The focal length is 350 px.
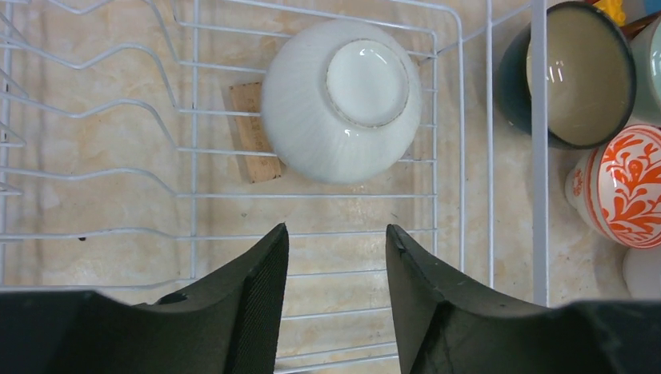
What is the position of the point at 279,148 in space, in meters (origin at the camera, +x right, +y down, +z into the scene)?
(-0.032, -0.025, 0.222)

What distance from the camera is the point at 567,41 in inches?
11.97

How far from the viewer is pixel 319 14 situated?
291mm

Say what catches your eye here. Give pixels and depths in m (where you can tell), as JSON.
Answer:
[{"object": "large white wire-grid dish rack", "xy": [489, 157]}, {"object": "small pale wooden block", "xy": [252, 145], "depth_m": 0.263}]

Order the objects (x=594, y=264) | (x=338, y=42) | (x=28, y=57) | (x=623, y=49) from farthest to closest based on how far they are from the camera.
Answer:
(x=594, y=264)
(x=623, y=49)
(x=28, y=57)
(x=338, y=42)

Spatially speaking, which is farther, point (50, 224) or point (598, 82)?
point (598, 82)

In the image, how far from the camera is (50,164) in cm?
24.1

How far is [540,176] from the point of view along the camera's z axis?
0.209m

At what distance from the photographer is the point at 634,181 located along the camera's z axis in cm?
34.9

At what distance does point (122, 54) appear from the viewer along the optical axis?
9.99 inches

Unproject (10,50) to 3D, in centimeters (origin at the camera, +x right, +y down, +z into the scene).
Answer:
(-21.5, -9.2, 23.6)

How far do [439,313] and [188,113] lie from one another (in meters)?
0.248

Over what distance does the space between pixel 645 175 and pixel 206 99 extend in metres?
0.427

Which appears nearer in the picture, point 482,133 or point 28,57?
point 28,57

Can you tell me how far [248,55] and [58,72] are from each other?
13.2cm

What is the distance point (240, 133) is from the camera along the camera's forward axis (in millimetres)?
261

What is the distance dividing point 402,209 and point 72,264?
25.6 cm

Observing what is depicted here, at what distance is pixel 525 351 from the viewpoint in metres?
0.044
